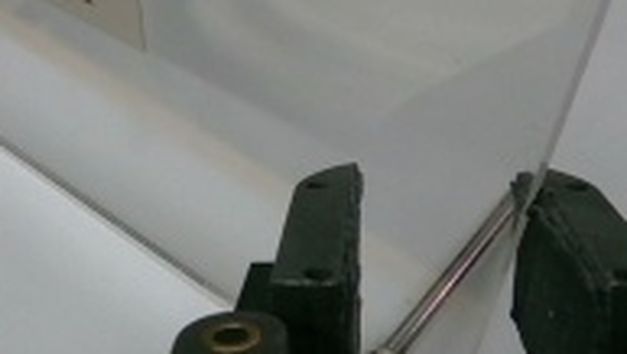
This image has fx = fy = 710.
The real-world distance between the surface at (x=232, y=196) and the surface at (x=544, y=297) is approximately 10.7 cm.
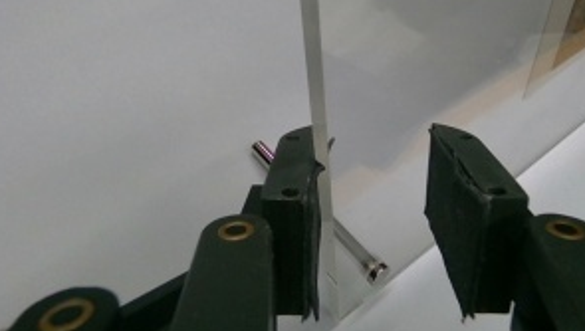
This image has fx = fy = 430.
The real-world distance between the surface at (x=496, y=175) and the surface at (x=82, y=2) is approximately 21.2 cm.
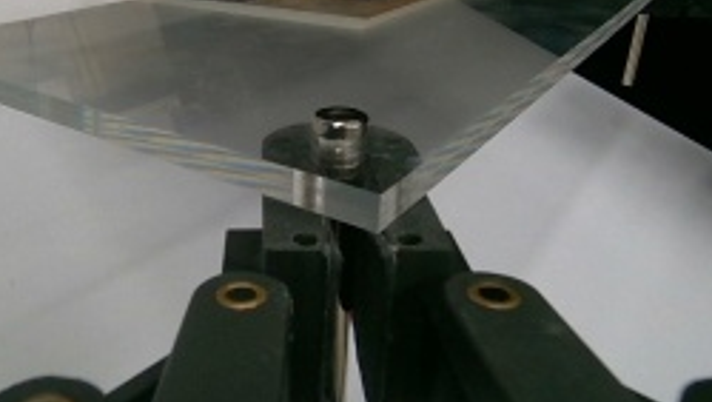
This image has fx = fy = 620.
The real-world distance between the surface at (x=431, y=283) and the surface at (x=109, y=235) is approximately 12.5 cm.
